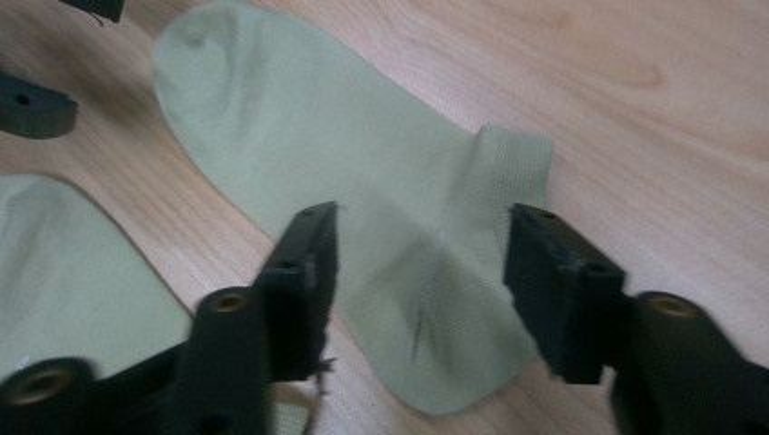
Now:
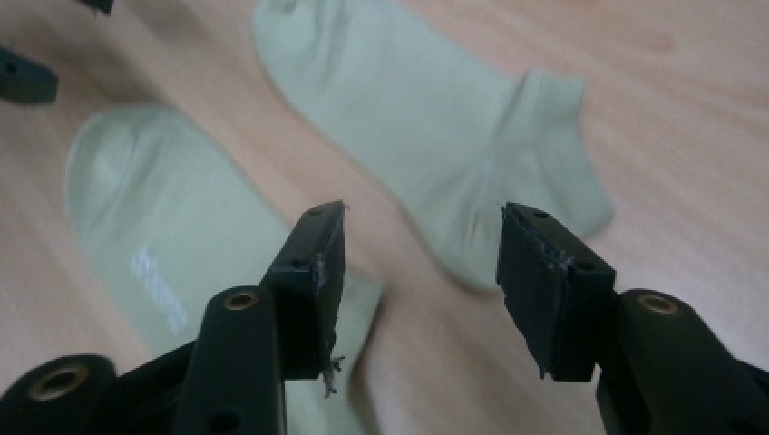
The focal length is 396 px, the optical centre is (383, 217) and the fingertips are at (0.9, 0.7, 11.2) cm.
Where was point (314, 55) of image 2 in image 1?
[226, 103]
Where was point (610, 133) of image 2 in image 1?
[587, 193]
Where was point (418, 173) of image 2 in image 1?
[352, 256]
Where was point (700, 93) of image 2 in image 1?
[696, 141]
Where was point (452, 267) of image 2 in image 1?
[392, 385]
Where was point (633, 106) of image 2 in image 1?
[615, 159]
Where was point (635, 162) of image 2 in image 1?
[617, 233]
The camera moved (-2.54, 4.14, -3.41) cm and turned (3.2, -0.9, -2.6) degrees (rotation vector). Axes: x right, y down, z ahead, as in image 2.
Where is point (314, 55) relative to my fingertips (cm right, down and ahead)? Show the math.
Match in image 1: (226, 103)
Lens distortion: small
Without the rotation = (226, 103) rotated by (-3.2, 0.9, 2.6) degrees = (240, 121)
Parallax in x = 240 − 314 = -74 px
Pixels from centre = 240 − 383 = -143 px
Depth = (focal length × move right − pixels from centre × move ahead) / parallax = (396 × (-2.54) − (-143) × (-3.41)) / (-74) = (-1005.84 − 487.63) / (-74) = -1493.47 / (-74) = 20.2 cm
Right of the camera = (x − centre x) × depth / focal length = (314 − 383) × 20.2 / 396 = -3.5 cm
Down from the camera = (y − centre y) × depth / focal length = (55 − 217) × 20.2 / 396 = -8.3 cm
Offset = (right, down, depth) − fingertips = (-3.5, -8.3, 20.2) − (0.9, 0.7, 11.2) = (-4.4, -9.0, 9.0) cm
Between the fingers? no
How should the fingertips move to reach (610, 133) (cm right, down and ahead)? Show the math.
Match in image 1: (587, 193)
Lens distortion: small
Without the rotation = (587, 193) rotated by (-3.2, 0.9, 2.6) degrees = (595, 225)
Parallax in y = 225 − 133 = 92 px
Pixels from centre = 225 − 217 = 8 px
Depth = (focal length × move down − pixels from centre × move ahead) / parallax = (396 × 4.14 − 8 × (-3.41)) / 92 = (1639.44 − (-27.28)) / 92 = 1666.72 / 92 = 18.1 cm
Right of the camera = (x − centre x) × depth / focal length = (610 − 383) × 18.1 / 396 = 10.4 cm
Down from the camera = (y − centre y) × depth / focal length = (133 − 217) × 18.1 / 396 = -3.8 cm
Offset = (right, down, depth) − fingertips = (10.4, -3.8, 18.1) − (0.9, 0.7, 11.2) = (9.5, -4.5, 6.9) cm
Between the fingers? no
